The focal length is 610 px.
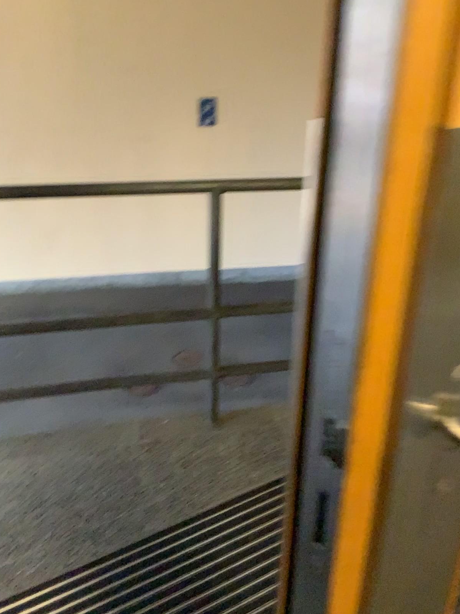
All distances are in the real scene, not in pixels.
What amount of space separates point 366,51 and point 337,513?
0.45 meters

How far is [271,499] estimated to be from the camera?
1.92 m

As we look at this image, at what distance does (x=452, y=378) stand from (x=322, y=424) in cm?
16

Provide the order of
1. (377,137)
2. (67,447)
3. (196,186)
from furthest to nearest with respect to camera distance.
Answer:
1. (67,447)
2. (196,186)
3. (377,137)

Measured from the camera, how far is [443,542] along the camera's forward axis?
77 cm

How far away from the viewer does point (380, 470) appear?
62 centimetres

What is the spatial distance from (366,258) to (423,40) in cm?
17

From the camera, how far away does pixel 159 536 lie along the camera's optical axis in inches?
71.6

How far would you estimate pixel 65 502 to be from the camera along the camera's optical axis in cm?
194

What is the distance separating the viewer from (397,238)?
19.9 inches

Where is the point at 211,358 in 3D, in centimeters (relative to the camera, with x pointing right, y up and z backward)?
(-7, -19, -221)

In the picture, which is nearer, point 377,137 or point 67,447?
point 377,137

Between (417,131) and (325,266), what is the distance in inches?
5.4

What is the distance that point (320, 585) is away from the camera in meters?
0.69

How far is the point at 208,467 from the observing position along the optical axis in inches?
82.4

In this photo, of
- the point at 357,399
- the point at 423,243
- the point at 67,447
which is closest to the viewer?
the point at 423,243

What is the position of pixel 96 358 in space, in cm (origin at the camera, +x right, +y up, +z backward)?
(-95, -37, -435)

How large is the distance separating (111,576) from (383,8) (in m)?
1.65

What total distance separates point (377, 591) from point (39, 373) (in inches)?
151

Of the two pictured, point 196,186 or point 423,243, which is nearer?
point 423,243

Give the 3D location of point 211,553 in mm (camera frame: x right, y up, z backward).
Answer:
(-53, -704, -1763)

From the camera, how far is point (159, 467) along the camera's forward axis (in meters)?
2.09
